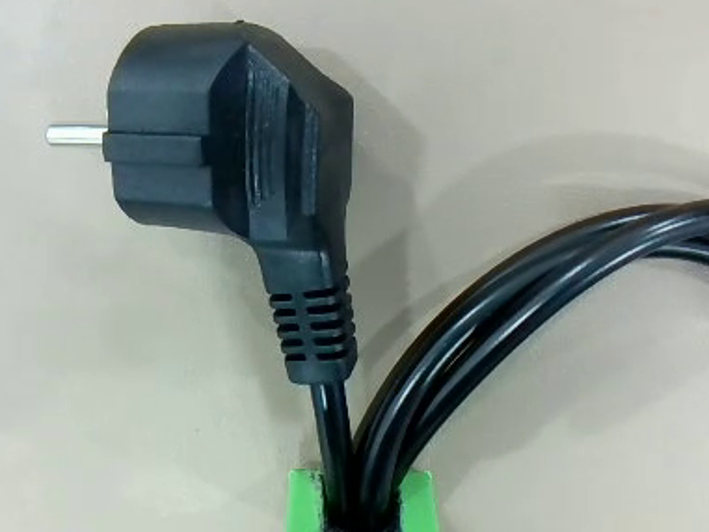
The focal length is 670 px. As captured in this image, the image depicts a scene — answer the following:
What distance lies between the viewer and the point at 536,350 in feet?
0.47

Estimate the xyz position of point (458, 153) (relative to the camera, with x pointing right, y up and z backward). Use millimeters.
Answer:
(21, 23, -133)

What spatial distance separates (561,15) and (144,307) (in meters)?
0.11

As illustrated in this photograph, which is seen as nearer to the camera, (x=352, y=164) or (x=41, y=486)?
(x=352, y=164)

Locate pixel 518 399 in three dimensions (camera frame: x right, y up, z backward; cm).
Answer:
(3.7, -2.9, -14.5)

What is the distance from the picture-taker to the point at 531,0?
0.408 ft

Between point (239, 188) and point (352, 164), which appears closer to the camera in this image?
point (239, 188)

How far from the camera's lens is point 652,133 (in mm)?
130

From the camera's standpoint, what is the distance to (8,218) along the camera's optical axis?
0.454ft

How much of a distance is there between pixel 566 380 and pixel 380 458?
46mm

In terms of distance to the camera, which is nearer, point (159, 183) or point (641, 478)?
point (159, 183)

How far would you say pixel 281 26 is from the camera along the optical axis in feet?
0.42

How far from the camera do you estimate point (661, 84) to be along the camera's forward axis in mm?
127

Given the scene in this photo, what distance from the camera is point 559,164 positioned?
13.2 centimetres

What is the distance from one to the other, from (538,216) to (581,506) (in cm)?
7.3

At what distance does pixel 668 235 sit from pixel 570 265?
21 millimetres

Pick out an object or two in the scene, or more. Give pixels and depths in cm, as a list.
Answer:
- angled two-pin plug [227,119]: 10.4 cm

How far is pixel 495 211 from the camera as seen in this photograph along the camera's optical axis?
13.5cm
